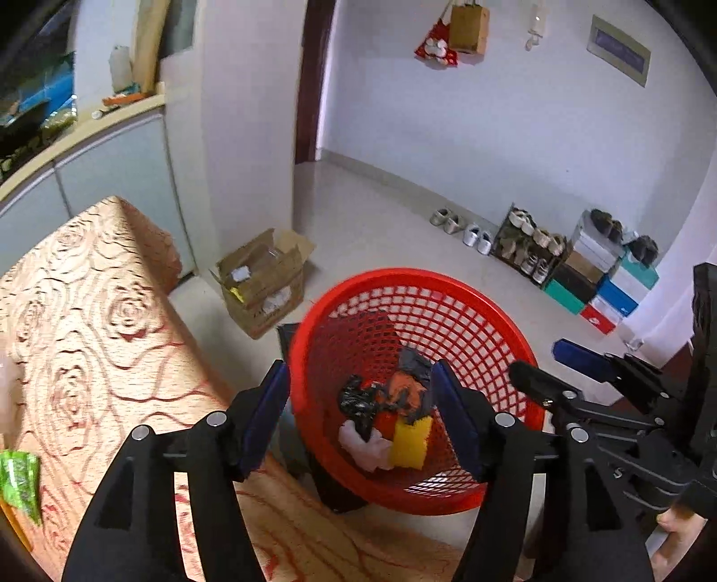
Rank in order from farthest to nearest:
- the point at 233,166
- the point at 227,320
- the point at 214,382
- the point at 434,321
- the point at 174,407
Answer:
1. the point at 227,320
2. the point at 233,166
3. the point at 434,321
4. the point at 214,382
5. the point at 174,407

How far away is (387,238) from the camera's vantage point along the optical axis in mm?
1426

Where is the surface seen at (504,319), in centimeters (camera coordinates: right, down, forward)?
(13.6, 2.0, 23.2)

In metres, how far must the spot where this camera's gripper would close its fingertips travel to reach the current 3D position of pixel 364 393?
0.197

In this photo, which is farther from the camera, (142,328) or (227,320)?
(227,320)

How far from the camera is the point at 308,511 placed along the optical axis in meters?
0.110

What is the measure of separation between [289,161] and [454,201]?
124.6 cm

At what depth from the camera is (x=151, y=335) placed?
16.0 centimetres

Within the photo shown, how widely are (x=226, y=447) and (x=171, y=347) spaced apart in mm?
131

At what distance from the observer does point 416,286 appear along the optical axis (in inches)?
10.14

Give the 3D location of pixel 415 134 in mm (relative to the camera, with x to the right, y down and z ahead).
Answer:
(370, -1058, 1548)

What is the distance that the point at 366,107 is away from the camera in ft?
5.252

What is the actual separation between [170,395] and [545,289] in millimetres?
1703

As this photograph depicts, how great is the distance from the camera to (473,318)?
25.4 cm

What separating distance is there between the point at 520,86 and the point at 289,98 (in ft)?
4.151

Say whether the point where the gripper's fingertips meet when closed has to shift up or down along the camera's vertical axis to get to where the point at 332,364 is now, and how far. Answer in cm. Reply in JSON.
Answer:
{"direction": "down", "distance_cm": 3.1}

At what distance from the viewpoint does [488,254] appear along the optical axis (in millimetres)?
1478

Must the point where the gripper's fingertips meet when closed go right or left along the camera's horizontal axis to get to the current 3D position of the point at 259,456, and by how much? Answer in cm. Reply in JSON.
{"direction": "left", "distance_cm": 3.1}

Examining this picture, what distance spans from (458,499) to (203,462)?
14.7cm

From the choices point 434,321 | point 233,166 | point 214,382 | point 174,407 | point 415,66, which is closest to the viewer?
point 174,407

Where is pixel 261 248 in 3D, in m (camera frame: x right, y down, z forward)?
(-0.332, -0.169, 0.896)

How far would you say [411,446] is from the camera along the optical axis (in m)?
0.293

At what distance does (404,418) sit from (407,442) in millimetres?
48

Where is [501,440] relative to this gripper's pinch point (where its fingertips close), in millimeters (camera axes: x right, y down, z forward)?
(42, 7, -66)

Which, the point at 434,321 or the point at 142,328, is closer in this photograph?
the point at 142,328

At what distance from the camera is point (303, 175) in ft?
6.011
